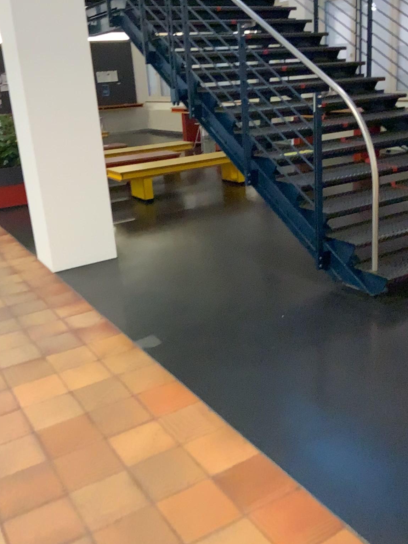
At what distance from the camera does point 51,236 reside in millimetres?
4798

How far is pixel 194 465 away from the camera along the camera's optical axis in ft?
7.68

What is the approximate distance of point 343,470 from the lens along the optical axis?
223 centimetres

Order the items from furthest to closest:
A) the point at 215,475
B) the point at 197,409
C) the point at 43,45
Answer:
the point at 43,45
the point at 197,409
the point at 215,475

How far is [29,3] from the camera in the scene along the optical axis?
4.31 metres

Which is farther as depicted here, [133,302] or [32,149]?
[32,149]

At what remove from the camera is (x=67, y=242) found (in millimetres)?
4880

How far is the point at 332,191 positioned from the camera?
4.36 meters

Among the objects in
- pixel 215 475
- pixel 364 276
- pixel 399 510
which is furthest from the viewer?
pixel 364 276

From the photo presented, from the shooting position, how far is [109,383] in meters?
3.02

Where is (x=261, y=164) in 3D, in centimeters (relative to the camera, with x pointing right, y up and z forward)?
(48, 90, 468)

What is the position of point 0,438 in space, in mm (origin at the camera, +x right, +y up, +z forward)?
(-922, -754, 2610)

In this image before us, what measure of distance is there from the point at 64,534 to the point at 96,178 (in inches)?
133

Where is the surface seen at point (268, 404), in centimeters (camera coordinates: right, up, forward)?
(31, -63, 272)

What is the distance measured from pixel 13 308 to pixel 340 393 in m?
2.48

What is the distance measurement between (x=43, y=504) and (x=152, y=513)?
424 millimetres

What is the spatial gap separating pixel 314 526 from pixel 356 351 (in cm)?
133

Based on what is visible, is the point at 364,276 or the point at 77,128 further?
the point at 77,128

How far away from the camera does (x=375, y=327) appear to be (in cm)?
344

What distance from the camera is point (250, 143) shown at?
15.4 feet

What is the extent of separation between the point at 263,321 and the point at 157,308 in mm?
785

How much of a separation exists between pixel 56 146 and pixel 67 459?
2.93 meters

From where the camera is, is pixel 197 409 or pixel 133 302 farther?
pixel 133 302
